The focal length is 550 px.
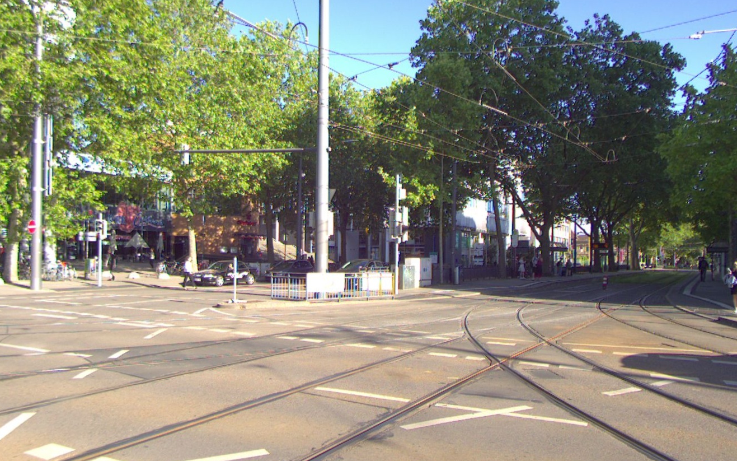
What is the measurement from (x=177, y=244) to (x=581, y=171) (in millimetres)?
50698

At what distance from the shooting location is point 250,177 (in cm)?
3758

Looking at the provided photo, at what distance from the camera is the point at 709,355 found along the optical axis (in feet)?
32.2

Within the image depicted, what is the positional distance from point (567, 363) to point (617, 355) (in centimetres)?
135

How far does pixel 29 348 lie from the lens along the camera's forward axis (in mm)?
9017

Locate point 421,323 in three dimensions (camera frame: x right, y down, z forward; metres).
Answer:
(1.29, 2.23, 13.78)

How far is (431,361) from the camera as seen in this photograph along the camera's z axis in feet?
28.7

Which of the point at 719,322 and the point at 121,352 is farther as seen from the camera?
the point at 719,322

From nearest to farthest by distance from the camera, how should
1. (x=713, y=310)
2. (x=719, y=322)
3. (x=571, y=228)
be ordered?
(x=719, y=322) < (x=713, y=310) < (x=571, y=228)

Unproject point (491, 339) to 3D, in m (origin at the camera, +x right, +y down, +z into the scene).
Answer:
(2.46, 2.10, 11.26)

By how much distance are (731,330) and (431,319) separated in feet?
22.6

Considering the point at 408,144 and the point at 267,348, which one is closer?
the point at 267,348

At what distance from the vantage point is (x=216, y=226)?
2753 inches

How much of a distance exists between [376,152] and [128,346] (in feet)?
147

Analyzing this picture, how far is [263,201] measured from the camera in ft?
151

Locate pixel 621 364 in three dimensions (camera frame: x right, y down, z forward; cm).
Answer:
(386, 199, 874)

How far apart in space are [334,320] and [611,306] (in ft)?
37.4

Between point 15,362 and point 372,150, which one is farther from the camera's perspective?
point 372,150

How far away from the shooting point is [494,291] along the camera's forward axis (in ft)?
90.3

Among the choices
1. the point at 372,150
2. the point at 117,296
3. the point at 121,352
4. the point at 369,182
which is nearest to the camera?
the point at 121,352

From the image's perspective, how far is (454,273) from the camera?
105 ft

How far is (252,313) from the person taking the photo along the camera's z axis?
15114 millimetres

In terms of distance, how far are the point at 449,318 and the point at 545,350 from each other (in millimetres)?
5192
